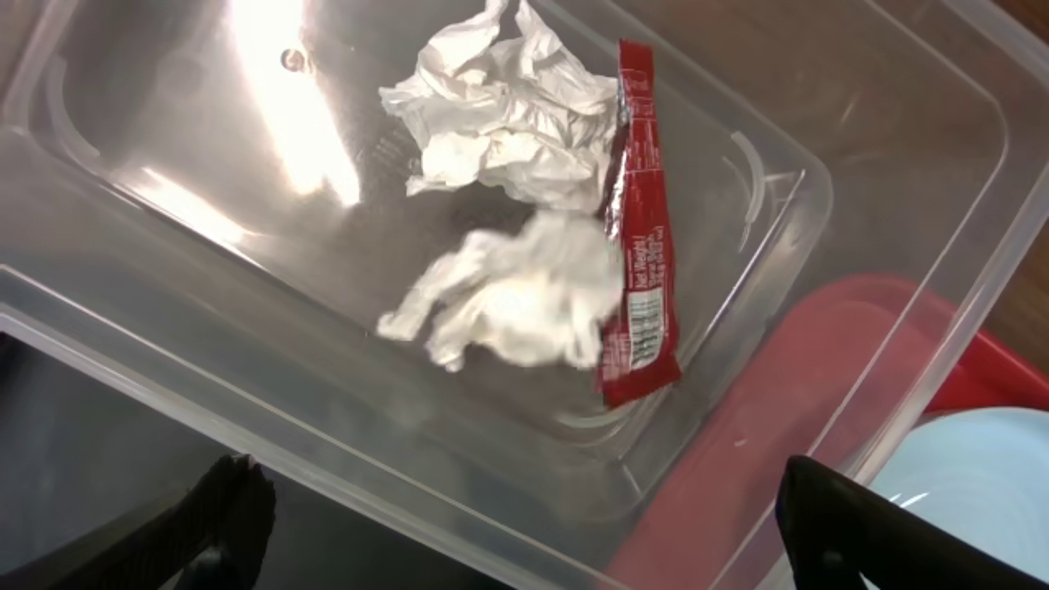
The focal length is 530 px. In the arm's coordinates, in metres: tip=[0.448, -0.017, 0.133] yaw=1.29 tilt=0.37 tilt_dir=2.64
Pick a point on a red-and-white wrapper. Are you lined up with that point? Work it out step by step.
Red-and-white wrapper: at (640, 369)
Spot straight below the gripper: (498, 359)
Gap right in the picture: about 0.059 m
Gap up in the picture: about -0.008 m
Picture right, in the arm's axes = (cos(yaw), sin(yaw)) = (cos(1.29), sin(1.29)) = (0.277, 0.961)
Picture up, in the arm's axes = (-sin(yaw), cos(yaw)) = (-0.961, 0.277)
Move = gap right * picture right + gap up * picture up = 0.059 * (0.277, 0.961) + (-0.008) * (-0.961, 0.277) = (0.024, 0.054) m
New position = tip + move = (0.448, -0.017) + (0.024, 0.054) = (0.472, 0.037) m
Length of the move = sqrt(0.024^2 + 0.054^2) = 0.059 m
Lined up (within 0.02 m)? 0.059 >= 0.02, so no
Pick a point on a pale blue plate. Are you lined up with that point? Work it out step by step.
Pale blue plate: at (962, 474)
Spot straight below the gripper: (498, 359)
Gap right in the picture: about 0.230 m
Gap up in the picture: about -0.068 m
Picture right, in the arm's axes = (cos(yaw), sin(yaw)) = (cos(1.29), sin(1.29)) = (0.277, 0.961)
Picture up, in the arm's axes = (-sin(yaw), cos(yaw)) = (-0.961, 0.277)
Move = gap right * picture right + gap up * picture up = 0.230 * (0.277, 0.961) + (-0.068) * (-0.961, 0.277) = (0.129, 0.202) m
New position = tip + move = (0.448, -0.017) + (0.129, 0.202) = (0.577, 0.185) m
Length of the move = sqrt(0.129^2 + 0.202^2) = 0.240 m
Lined up (within 0.02 m)? 0.240 >= 0.02, so no
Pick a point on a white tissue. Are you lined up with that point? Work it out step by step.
White tissue: at (504, 107)
Spot straight below the gripper: (498, 359)
Gap right in the picture: about 0.001 m
Gap up in the picture: about 0.088 m
Picture right, in the arm's axes = (cos(yaw), sin(yaw)) = (cos(1.29), sin(1.29)) = (0.277, 0.961)
Picture up, in the arm's axes = (-sin(yaw), cos(yaw)) = (-0.961, 0.277)
Move = gap right * picture right + gap up * picture up = 0.001 * (0.277, 0.961) + 0.088 * (-0.961, 0.277) = (-0.084, 0.025) m
New position = tip + move = (0.448, -0.017) + (-0.084, 0.025) = (0.364, 0.008) m
Length of the move = sqrt((-0.084)^2 + 0.025^2) = 0.088 m
Lined up (within 0.02 m)? 0.088 >= 0.02, so no
